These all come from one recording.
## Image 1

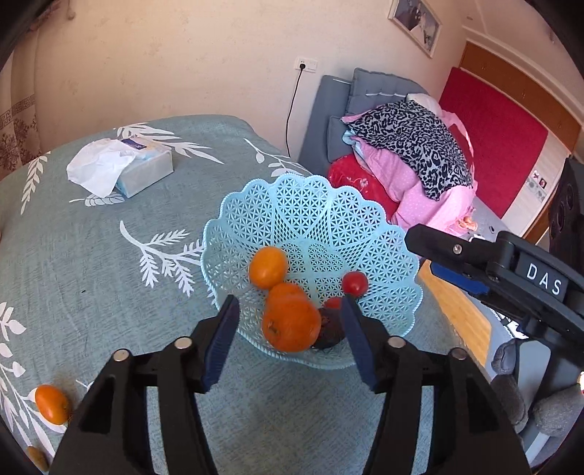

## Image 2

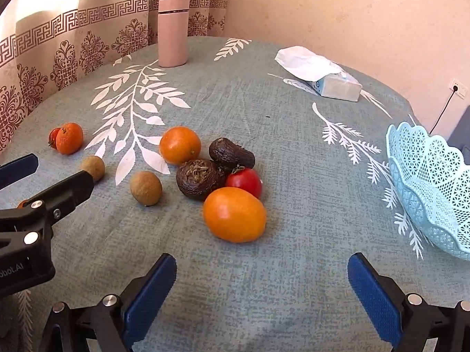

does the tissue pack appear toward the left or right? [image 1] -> left
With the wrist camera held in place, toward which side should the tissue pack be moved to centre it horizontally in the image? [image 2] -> left
